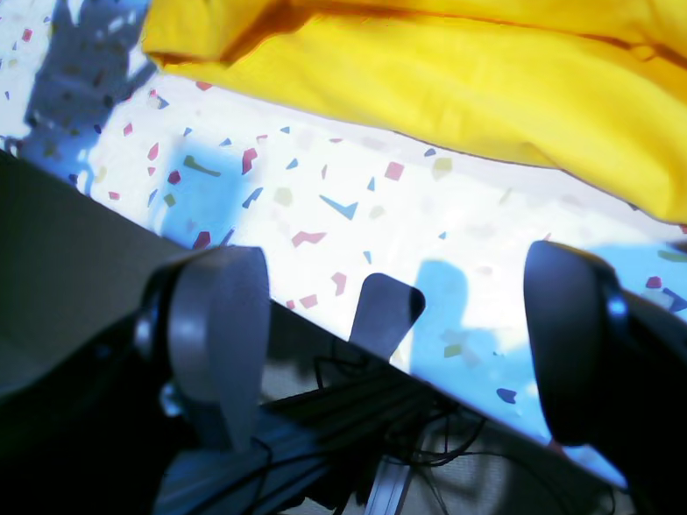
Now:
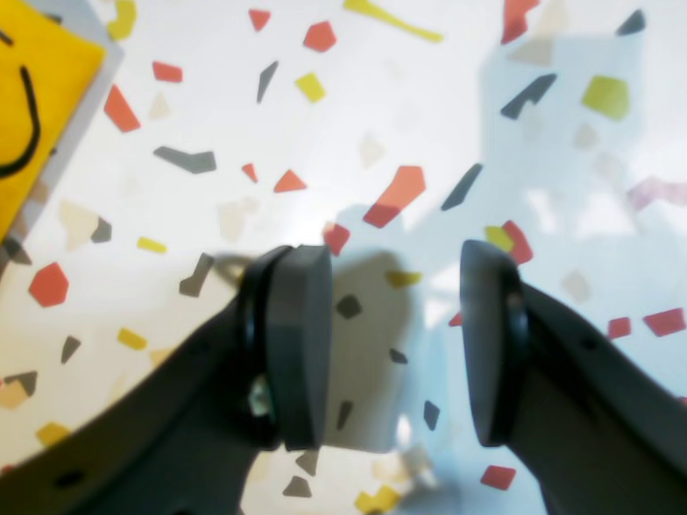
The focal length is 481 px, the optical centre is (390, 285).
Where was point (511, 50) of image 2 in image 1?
out of view
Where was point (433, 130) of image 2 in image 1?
out of view
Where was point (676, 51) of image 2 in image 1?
out of view
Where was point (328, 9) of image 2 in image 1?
out of view
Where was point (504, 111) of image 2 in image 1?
out of view
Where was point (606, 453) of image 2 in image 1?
on the gripper
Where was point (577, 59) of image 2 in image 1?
out of view
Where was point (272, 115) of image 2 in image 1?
out of view
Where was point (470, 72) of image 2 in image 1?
out of view
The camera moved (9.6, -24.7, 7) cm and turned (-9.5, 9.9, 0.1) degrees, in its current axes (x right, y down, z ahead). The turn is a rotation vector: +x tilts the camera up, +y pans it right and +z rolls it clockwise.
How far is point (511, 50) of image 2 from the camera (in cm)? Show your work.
Match in image 1: out of view, so can't triangulate
Depth ≈ 13.1 cm
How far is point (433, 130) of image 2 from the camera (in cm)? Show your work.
Match in image 1: out of view, so can't triangulate
Depth ≈ 13.5 cm
